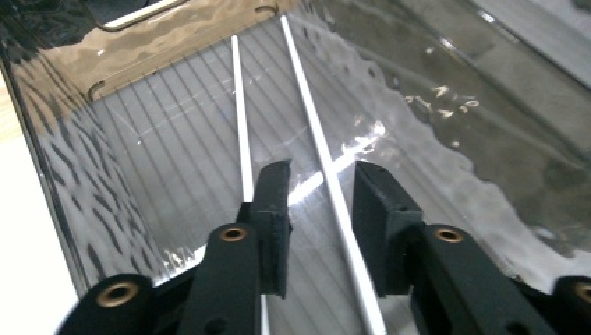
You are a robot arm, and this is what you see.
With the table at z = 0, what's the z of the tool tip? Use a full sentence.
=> The fingertips are 0.064 m off the table.
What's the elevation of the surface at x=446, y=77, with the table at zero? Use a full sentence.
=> The surface at x=446, y=77 is 0.041 m above the table.
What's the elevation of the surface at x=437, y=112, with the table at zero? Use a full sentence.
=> The surface at x=437, y=112 is 0.021 m above the table.
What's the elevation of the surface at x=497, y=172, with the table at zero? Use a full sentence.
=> Measured up from the table, the surface at x=497, y=172 is at 0.016 m.
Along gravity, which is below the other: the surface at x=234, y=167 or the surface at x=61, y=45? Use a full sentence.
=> Of the surface at x=234, y=167 and the surface at x=61, y=45, the surface at x=234, y=167 is lower.
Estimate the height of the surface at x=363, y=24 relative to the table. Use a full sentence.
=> Relative to the table, the height of the surface at x=363, y=24 is 0.026 m.
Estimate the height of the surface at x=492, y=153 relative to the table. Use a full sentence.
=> The surface at x=492, y=153 is 0.024 m above the table.
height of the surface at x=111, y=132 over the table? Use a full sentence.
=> Relative to the table, the height of the surface at x=111, y=132 is 0.000 m.
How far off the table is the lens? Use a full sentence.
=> The lens's height over the table is 0.172 m.
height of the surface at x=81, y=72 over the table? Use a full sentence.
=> Relative to the table, the height of the surface at x=81, y=72 is 0.021 m.
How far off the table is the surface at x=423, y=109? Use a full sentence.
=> Measured up from the table, the surface at x=423, y=109 is at 0.016 m.
